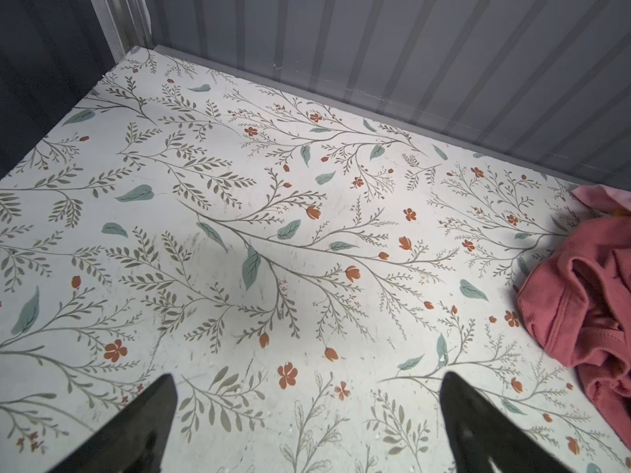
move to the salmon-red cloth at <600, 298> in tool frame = Right: 30.5 cm / down: 8.8 cm / forward: 15.2 cm
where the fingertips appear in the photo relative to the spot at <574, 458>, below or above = Above
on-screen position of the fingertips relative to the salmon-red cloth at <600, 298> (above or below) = Below
